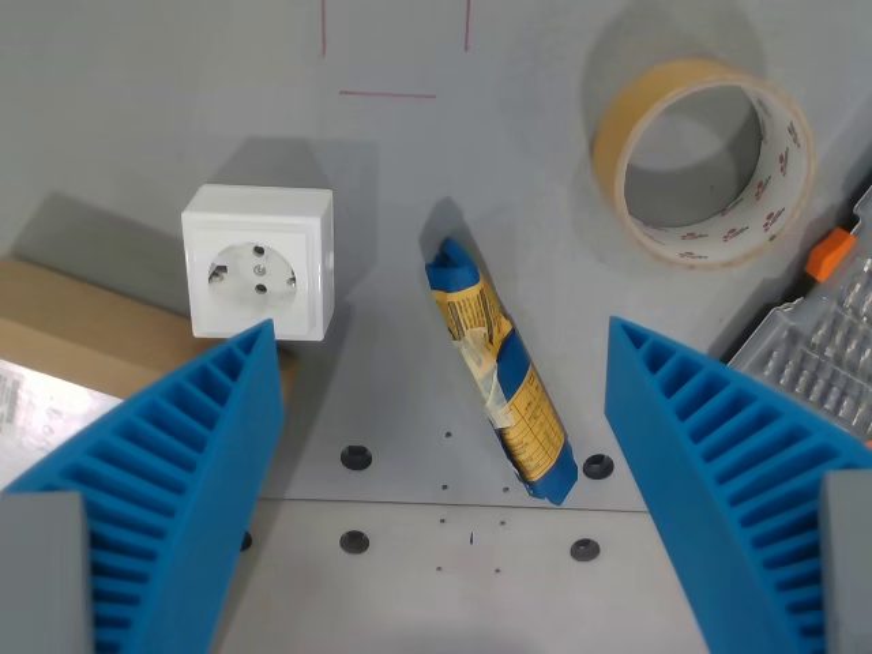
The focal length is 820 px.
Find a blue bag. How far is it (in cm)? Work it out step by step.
Location: (497, 371)
Edges: (441, 241), (563, 502)
Size in pixels = √((563 - 441)² + (502 - 241)²) = 288 px
Real size ≈ 15.7 cm
Depth = focal length × real size / size in pixels = 820 × 15.7 / 288 = 44.7 cm
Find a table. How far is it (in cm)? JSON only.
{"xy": [136, 109], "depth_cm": 38.5}
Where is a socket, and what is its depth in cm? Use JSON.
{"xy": [258, 262], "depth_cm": 38.7}
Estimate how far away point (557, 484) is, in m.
0.45
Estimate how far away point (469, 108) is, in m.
0.39
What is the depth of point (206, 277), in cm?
37.7
